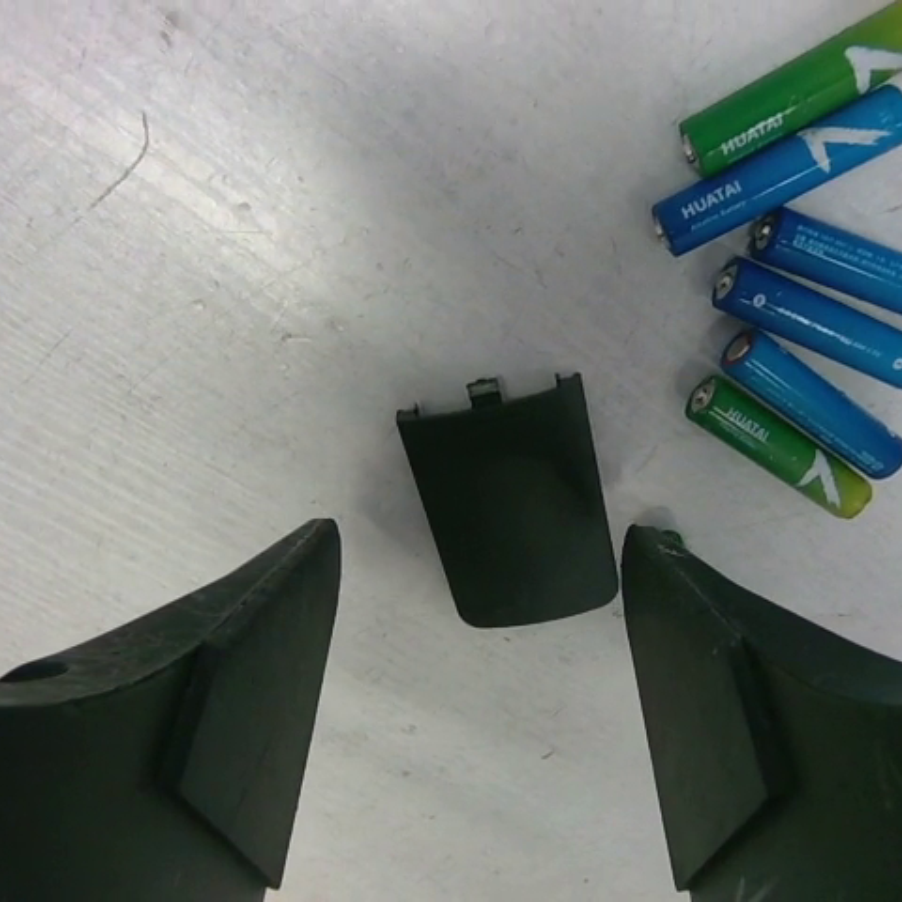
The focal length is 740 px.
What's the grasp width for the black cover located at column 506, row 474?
About 3.7 centimetres.
